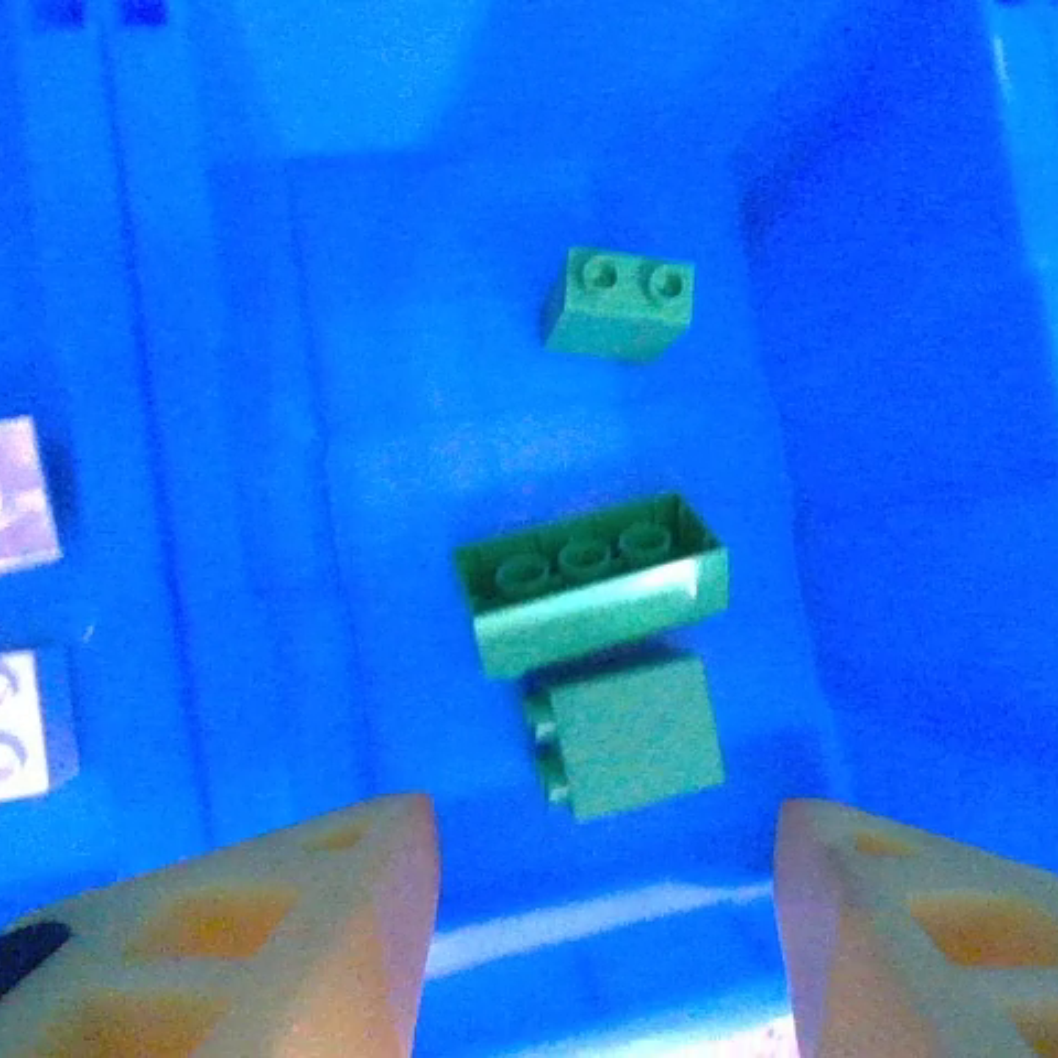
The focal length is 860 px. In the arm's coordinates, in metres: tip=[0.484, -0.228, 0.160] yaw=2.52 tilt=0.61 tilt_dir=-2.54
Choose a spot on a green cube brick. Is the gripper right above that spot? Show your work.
Green cube brick: at (620, 307)
Where the gripper would land: (487, 704)
Gap right in the picture: about 0.026 m
Gap up in the picture: about 0.096 m
Picture right, in the arm's axes = (cos(yaw), sin(yaw)) = (cos(2.52), sin(2.52)) = (-0.813, 0.582)
Picture up, in the arm's axes = (-sin(yaw), cos(yaw)) = (-0.582, -0.813)
Move = gap right * picture right + gap up * picture up = 0.026 * (-0.813, 0.582) + 0.096 * (-0.582, -0.813) = (-0.077, -0.063) m
Target = tip + move = (0.484, -0.228) + (-0.077, -0.063) = (0.407, -0.291) m
Distance to move = sqrt((-0.077)^2 + (-0.063)^2) = 0.099 m
Lined up (within 0.02 m)? 0.099 >= 0.02, so no
